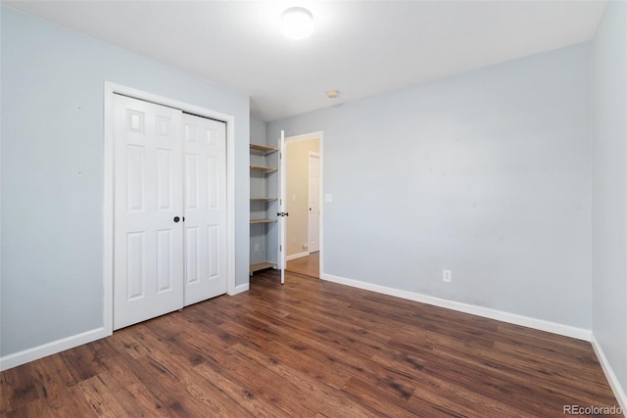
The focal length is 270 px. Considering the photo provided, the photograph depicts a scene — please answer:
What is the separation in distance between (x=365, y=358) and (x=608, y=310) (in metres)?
1.69

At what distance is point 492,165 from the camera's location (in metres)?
2.75

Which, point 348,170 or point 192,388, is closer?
point 192,388

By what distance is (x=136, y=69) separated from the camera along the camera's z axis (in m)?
2.56

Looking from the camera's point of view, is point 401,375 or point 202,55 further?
point 202,55

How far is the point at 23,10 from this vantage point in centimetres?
196

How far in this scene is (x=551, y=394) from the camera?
169cm

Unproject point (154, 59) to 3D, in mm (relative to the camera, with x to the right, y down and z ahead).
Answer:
(-1563, -1472, 2654)

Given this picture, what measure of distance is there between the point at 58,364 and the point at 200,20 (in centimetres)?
278

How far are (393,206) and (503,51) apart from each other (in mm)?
1844

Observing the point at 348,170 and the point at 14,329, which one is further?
the point at 348,170

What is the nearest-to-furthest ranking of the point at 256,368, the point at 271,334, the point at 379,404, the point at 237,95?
the point at 379,404 → the point at 256,368 → the point at 271,334 → the point at 237,95

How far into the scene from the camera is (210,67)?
280 centimetres

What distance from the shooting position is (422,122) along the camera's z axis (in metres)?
3.18

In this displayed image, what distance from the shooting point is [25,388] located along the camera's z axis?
5.69 feet

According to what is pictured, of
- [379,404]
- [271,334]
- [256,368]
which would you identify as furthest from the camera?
[271,334]

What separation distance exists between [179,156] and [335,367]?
2520 mm

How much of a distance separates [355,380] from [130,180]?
256 centimetres

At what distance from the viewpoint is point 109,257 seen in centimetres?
240

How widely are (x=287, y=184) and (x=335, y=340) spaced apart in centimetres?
333

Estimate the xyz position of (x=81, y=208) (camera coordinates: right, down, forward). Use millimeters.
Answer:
(-1925, -8, 2246)

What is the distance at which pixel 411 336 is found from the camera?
2398mm

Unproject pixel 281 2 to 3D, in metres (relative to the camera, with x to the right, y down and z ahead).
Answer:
(-0.22, -1.43, 1.86)
